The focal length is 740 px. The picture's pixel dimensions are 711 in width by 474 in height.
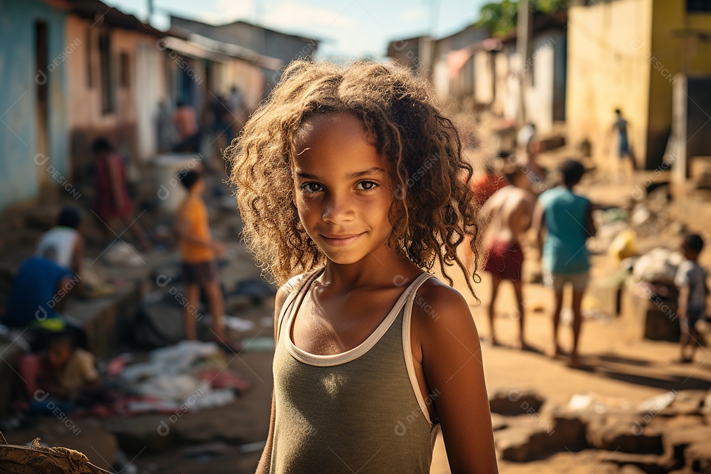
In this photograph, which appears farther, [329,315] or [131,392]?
[131,392]

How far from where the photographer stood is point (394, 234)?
1619 millimetres

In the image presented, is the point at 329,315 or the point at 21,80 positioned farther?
the point at 21,80

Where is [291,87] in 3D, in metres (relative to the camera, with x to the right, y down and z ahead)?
(-0.15, -0.35, 1.71)

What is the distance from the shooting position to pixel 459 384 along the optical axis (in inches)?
54.7

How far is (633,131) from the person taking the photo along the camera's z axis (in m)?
13.9

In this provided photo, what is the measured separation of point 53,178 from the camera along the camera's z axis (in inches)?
403

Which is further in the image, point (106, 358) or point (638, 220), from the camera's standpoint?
point (638, 220)

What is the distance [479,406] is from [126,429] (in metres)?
3.94

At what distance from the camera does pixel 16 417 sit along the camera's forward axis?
4898 millimetres

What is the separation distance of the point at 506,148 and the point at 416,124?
19374 millimetres

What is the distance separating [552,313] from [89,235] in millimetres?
6313

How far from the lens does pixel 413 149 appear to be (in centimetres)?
159

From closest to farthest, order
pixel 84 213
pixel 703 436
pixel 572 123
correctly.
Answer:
pixel 703 436, pixel 84 213, pixel 572 123

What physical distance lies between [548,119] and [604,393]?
54.6 feet

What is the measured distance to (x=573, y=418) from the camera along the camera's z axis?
4617 millimetres

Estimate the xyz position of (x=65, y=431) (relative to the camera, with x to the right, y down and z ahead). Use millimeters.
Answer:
(-1835, 1231, 4664)

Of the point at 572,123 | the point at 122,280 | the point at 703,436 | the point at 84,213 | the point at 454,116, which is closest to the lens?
the point at 454,116

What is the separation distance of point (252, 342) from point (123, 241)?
3574mm

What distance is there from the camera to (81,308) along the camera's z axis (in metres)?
6.70

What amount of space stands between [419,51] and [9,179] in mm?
36680

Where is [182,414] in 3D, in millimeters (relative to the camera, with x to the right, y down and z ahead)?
(-1249, 1277, 5305)

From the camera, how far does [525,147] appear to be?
46.9 feet
